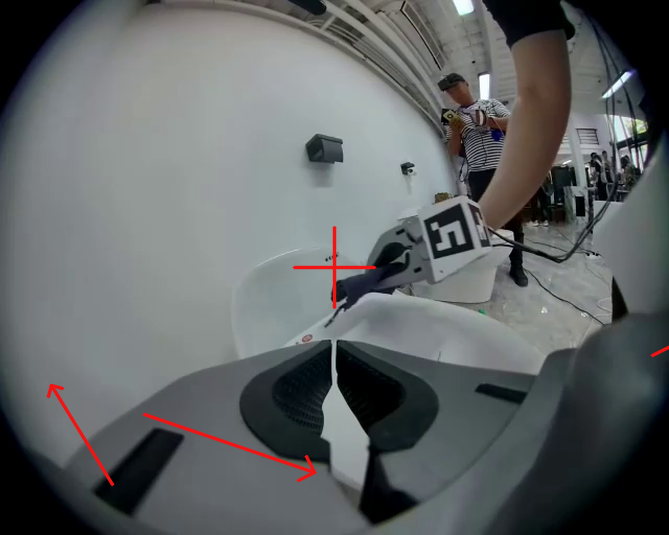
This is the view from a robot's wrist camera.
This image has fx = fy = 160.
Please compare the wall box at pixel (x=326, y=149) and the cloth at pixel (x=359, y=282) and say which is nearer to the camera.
the cloth
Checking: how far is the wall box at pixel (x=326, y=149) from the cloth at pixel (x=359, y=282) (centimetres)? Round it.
approximately 67 centimetres
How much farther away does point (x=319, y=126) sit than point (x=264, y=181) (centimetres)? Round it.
approximately 13 centimetres
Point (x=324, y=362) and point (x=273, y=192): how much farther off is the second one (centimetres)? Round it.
approximately 49 centimetres
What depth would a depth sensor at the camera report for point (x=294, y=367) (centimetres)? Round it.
approximately 7 centimetres
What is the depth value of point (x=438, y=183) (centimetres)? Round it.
approximately 196 centimetres
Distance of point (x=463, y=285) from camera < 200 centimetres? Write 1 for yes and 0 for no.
1
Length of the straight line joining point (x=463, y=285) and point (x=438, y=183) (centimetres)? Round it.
approximately 193 centimetres
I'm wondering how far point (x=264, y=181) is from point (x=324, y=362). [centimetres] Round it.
approximately 67 centimetres
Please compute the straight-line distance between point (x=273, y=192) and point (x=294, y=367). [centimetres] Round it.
approximately 67 centimetres
